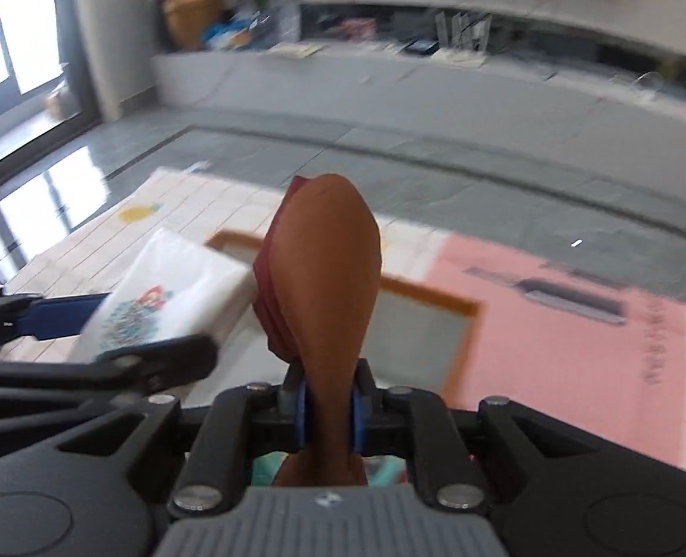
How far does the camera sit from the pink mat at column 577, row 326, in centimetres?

38.7 centimetres.

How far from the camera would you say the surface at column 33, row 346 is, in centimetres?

41.3 centimetres.

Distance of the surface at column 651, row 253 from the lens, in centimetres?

105.8 centimetres.

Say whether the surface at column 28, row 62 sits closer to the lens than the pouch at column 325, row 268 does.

No.

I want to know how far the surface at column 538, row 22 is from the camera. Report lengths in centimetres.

134.8 centimetres.

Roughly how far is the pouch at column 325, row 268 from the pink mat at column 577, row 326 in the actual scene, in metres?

0.351 metres.

